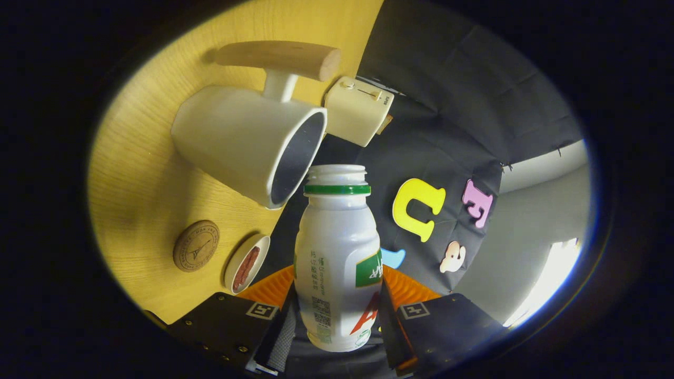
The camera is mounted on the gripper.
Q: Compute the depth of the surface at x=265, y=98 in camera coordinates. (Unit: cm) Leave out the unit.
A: 7.4
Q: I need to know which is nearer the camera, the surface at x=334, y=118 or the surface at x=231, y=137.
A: surface at x=231, y=137
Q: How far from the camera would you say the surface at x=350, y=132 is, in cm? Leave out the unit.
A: 43.9
